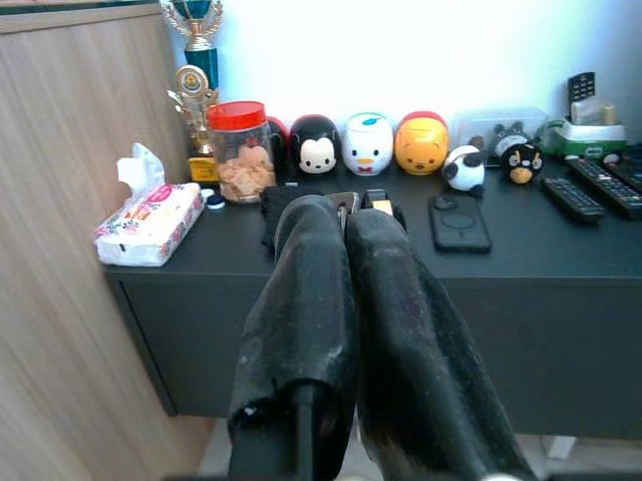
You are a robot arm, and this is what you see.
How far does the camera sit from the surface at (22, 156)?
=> ~46 centimeters
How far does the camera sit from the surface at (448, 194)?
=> ~72 centimeters
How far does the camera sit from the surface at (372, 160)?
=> ~78 centimeters
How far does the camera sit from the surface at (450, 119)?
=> ~85 centimeters
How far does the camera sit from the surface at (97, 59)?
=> ~59 centimeters
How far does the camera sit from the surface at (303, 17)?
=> ~78 centimeters
